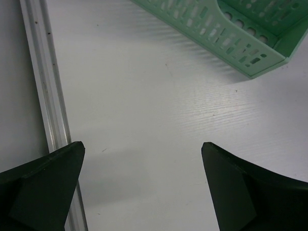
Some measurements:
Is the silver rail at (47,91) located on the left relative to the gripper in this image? yep
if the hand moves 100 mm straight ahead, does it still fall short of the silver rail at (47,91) yep
